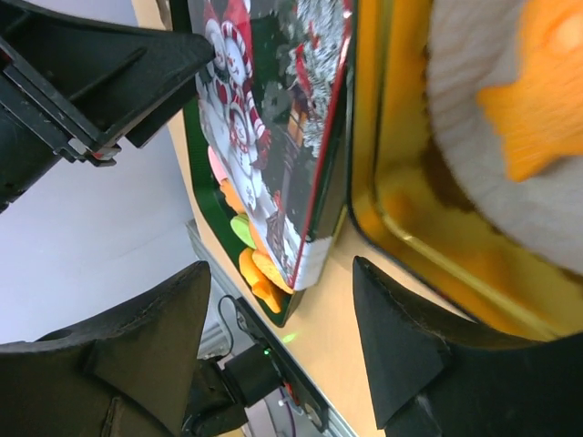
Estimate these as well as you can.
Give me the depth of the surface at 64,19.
~16.1cm
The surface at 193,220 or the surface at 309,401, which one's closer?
The surface at 309,401
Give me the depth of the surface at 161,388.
~9.4cm
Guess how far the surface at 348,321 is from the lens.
~24.7cm
